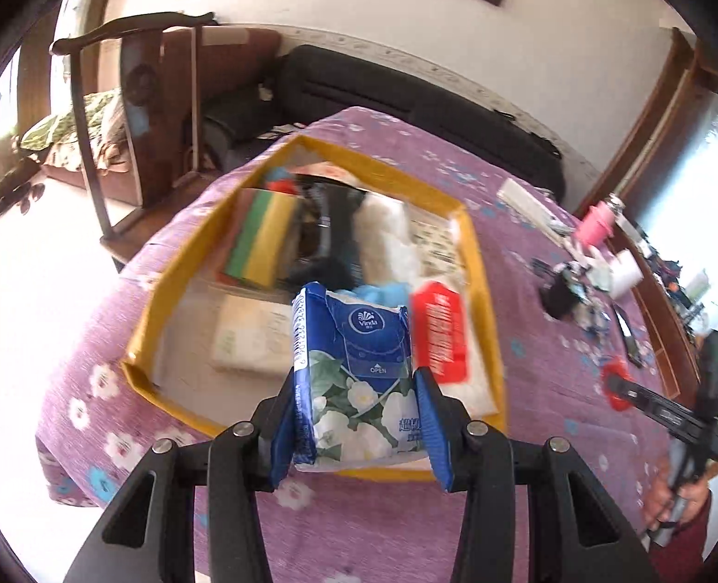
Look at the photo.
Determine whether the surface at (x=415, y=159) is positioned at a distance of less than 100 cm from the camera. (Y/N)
Y
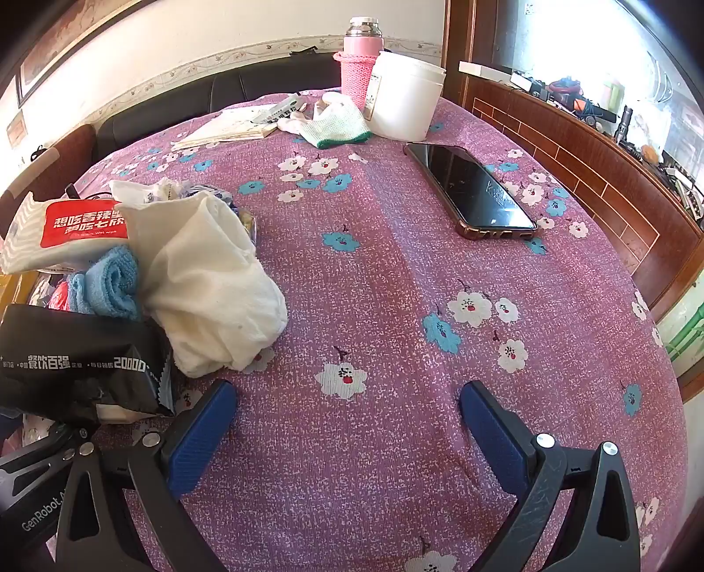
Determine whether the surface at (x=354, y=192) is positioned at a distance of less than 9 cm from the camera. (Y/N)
N
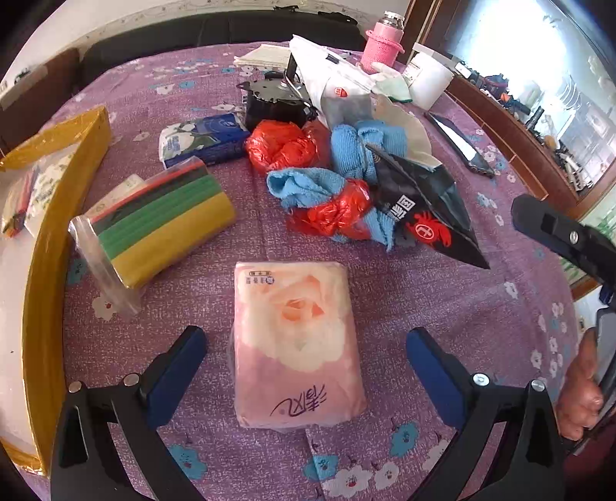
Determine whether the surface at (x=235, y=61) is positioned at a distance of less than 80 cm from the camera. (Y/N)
Y
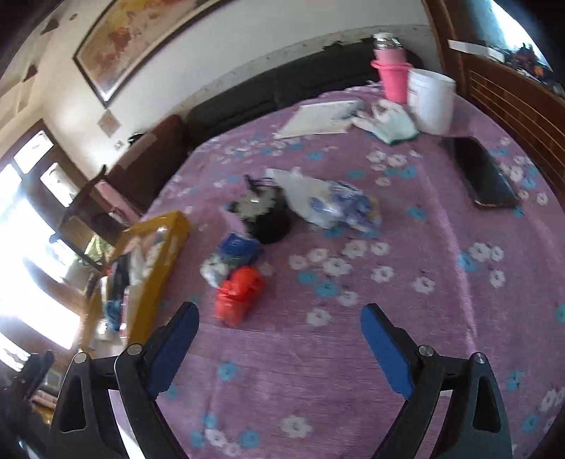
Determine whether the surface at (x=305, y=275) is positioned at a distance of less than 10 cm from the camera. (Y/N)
N
